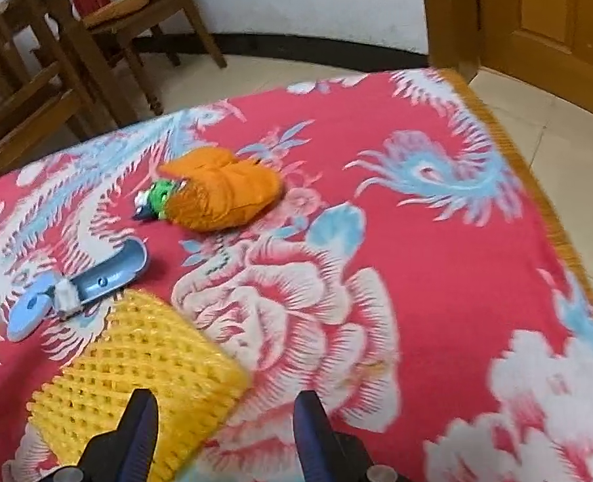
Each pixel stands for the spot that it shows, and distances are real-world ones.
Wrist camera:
Q: distance between the point at (x=342, y=200) and the point at (x=87, y=209)? Roughly is fine. -> Straight line: 179 millimeters.
Give the depth of the point at (x=342, y=200) relative to the camera. Roughly is fine. -> I'd estimate 216 millimeters.
Is the point at (x=67, y=281) or the point at (x=336, y=329) the nearer one? -> The point at (x=336, y=329), it seems.
Where along the depth axis is the point at (x=195, y=210), counting from the camera? Roughly is fine. -> The point at (x=195, y=210) sits about 198 millimeters away.
Estimate the camera's range to the point at (x=388, y=148). Roughly is fine. -> Somewhere near 238 millimeters.
What depth does the camera see the point at (x=87, y=209) at? Roughly is fine. -> The camera is 263 millimeters from the point at (x=87, y=209).
